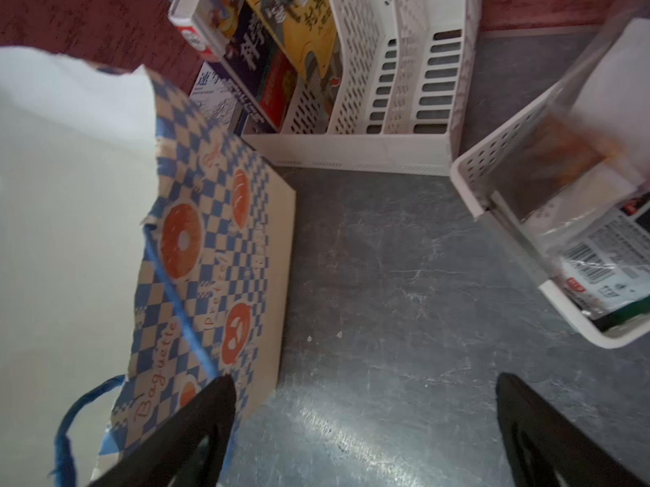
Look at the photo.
<question>how far do the fingers have to go forward to get to the white perforated basket seen at 506,133</question>
<answer>26.5 centimetres.</answer>
<question>For the white perforated basket seen at 506,133, give the up-or-down offset from the gripper's boresight in the wrist image.</question>
<answer>4.4 centimetres up.</answer>
<question>With respect to the gripper, is the white perforated basket seen at 506,133 located on the left or on the right?</question>
<answer>Right.</answer>
